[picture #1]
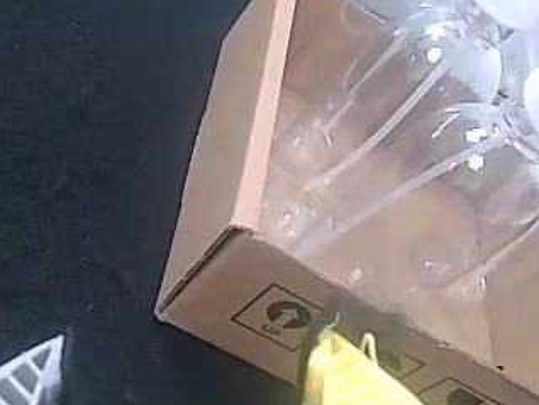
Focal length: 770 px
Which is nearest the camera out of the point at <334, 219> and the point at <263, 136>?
Of the two, the point at <334, 219> and the point at <263, 136>, the one nearest the camera is the point at <263, 136>.
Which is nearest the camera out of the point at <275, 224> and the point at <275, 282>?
For the point at <275, 224> versus the point at <275, 282>, closer to the camera is the point at <275, 282>.
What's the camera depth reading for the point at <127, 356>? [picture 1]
In camera coordinates, the point at <127, 356> has a depth of 22.1 cm.
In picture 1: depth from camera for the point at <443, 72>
Seen from the camera, the point at <443, 72> lies at a depth of 24.1 cm.
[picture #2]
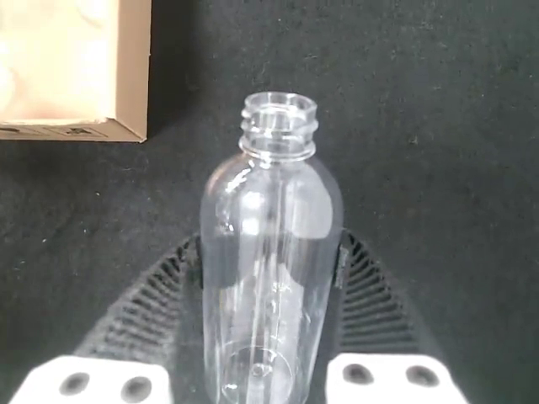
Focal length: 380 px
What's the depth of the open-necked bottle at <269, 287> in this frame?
The distance between the lens and the open-necked bottle at <269, 287> is 12.1 cm.
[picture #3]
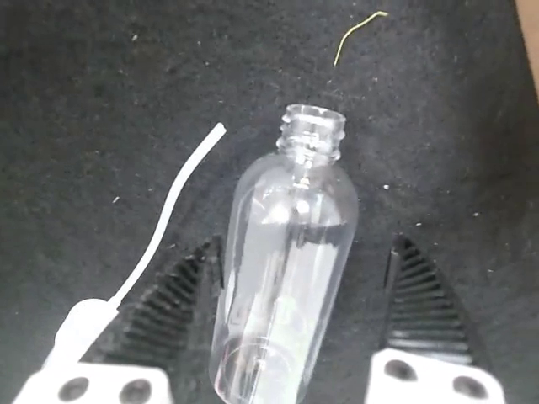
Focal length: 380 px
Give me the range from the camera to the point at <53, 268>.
From where the picture was taken, the point at <53, 268> is about 16.3 cm away.
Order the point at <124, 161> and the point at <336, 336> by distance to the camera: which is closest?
Of the point at <124, 161> and the point at <336, 336>, the shallower in depth is the point at <124, 161>.
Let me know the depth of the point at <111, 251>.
From where the picture was taken, the point at <111, 251> is about 16.0 cm away.
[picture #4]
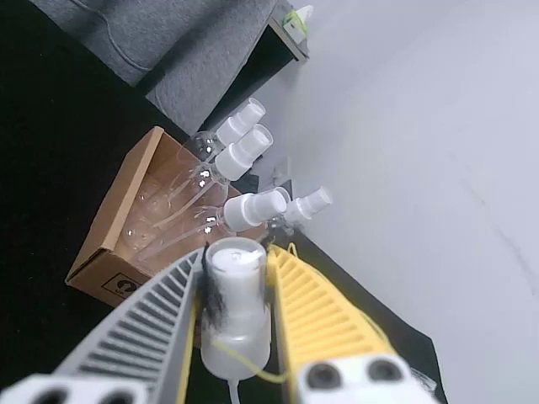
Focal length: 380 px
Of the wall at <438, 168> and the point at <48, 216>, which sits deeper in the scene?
Of the pair the wall at <438, 168> and the point at <48, 216>, the one farther out is the wall at <438, 168>.
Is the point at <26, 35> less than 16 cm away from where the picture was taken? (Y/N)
N
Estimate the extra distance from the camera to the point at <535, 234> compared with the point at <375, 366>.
The front-to-back separation from the point at <375, 366> back to the point at <535, 234> is 63.5 cm.
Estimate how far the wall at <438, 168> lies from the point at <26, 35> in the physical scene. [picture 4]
The distance separating the point at <26, 35> and the wall at <438, 168> is roughly 84.6 cm.
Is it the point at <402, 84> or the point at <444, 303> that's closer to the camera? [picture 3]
Between the point at <444, 303> and the point at <402, 84>, the nearer to the camera turns out to be the point at <444, 303>.
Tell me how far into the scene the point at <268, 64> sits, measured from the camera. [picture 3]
From the lens, the point at <268, 64> is about 12.9 cm away.
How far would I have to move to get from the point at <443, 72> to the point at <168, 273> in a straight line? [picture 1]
The straight-line distance between the point at <443, 72> and the point at <168, 273> is 10.2 cm.
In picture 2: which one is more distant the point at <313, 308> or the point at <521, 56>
Comparing how far the point at <313, 308> and the point at <521, 56> are from the camera, the farther is the point at <521, 56>.
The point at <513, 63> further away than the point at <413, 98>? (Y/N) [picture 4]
N
